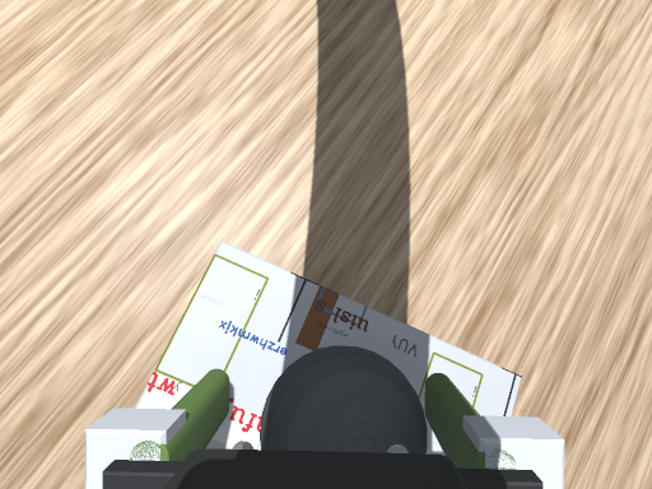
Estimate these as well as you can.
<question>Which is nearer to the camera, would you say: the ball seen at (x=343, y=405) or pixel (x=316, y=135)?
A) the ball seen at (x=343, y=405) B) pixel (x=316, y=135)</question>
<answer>A) the ball seen at (x=343, y=405)</answer>
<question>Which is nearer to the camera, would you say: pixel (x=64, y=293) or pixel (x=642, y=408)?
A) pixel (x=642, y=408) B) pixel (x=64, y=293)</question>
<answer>B) pixel (x=64, y=293)</answer>
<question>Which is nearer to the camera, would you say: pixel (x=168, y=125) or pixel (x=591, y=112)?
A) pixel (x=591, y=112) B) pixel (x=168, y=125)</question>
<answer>B) pixel (x=168, y=125)</answer>
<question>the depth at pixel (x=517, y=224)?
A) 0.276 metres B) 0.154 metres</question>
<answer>A) 0.276 metres</answer>
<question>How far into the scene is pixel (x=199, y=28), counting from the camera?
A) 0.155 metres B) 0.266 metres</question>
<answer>B) 0.266 metres</answer>
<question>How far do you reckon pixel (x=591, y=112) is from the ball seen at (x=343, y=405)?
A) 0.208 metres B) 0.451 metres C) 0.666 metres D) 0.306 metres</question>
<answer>D) 0.306 metres</answer>
